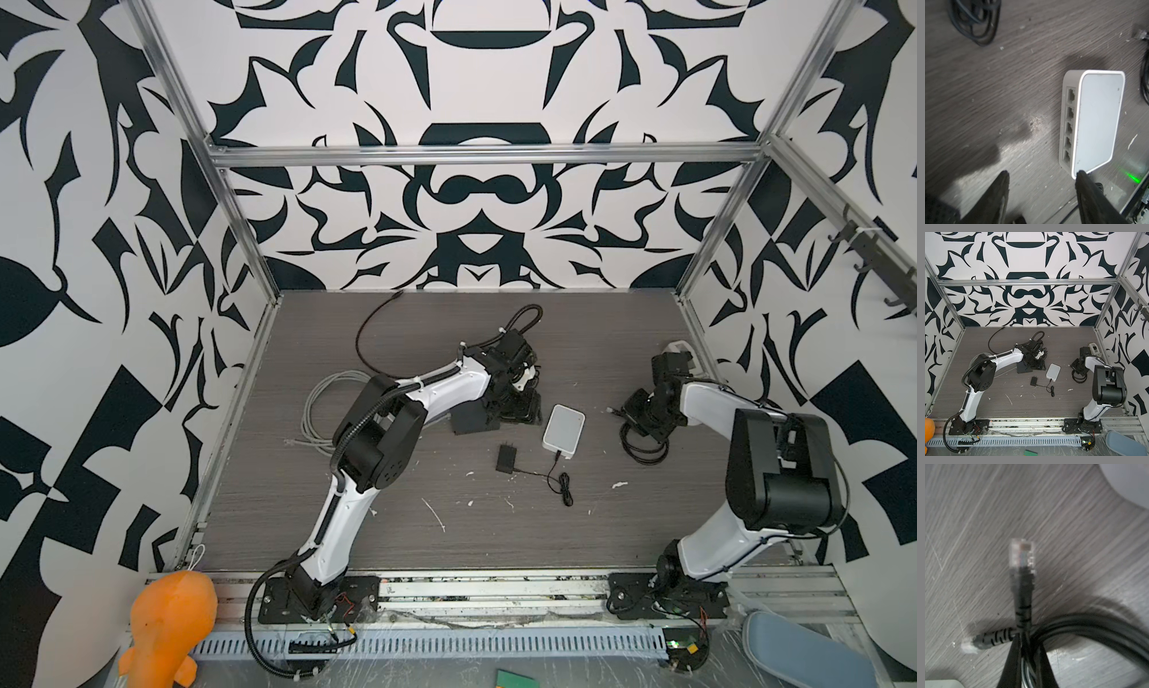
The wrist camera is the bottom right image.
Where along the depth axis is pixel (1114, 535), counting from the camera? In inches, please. 2.5 inches
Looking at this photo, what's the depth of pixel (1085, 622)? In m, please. 0.077 meters
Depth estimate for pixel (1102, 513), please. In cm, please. 6.3 centimeters
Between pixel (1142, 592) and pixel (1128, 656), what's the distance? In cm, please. 3.6 centimeters
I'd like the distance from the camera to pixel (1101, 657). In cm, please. 8.3 centimeters
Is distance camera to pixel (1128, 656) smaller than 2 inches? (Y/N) N
